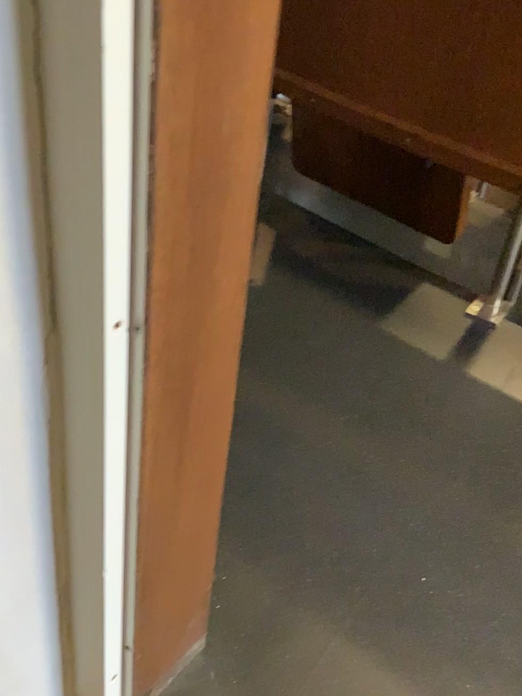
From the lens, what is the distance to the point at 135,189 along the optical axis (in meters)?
0.51

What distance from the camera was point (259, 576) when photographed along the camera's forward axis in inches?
41.3

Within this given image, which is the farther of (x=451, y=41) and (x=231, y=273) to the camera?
(x=451, y=41)

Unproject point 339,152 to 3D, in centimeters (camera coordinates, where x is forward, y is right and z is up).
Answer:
(169, 16, 39)

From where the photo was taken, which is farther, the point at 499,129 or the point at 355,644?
the point at 499,129

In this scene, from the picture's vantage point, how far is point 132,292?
558mm

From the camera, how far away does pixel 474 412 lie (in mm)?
1329

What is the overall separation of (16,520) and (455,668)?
1.80 ft

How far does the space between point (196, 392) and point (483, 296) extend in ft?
3.40

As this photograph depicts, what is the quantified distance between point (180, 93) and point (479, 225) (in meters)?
2.06

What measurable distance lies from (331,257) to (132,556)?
3.25 ft

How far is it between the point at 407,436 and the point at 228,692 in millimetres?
479

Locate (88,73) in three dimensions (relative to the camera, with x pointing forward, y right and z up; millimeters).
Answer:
(457, -95, 151)

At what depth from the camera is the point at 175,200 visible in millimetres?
526

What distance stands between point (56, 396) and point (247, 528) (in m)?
0.53

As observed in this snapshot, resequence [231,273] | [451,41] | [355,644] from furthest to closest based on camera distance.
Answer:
[451,41], [355,644], [231,273]

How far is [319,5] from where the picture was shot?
1.42 m

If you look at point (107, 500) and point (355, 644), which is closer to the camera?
point (107, 500)

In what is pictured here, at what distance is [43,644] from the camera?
32.3 inches

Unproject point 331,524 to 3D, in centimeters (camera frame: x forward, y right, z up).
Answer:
(112, 9, -23)

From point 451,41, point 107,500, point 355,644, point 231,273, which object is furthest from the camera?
point 451,41

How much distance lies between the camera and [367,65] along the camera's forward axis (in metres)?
1.42

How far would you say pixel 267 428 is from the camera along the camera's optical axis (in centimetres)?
124
